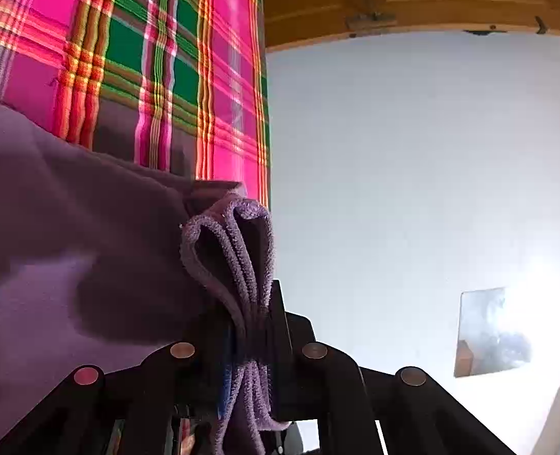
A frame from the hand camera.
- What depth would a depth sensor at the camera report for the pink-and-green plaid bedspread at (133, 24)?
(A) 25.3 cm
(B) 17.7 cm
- (B)
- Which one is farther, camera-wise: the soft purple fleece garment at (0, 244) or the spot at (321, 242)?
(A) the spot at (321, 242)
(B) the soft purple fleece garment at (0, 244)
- (A)
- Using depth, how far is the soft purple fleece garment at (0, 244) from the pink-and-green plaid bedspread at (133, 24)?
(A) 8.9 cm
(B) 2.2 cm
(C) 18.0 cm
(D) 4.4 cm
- (C)
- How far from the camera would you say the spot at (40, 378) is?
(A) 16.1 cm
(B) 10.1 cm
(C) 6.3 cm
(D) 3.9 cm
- (B)
